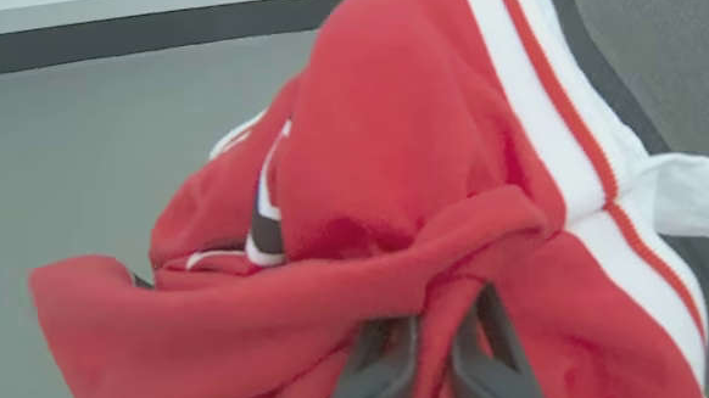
The z-distance from the camera to the point at (194, 222) is 5.8 inches.
Looking through the camera, the point at (688, 318) is about 4.3 inches away.
The point at (666, 10) lies at a distance from the point at (688, 318) of about 14.0 inches.
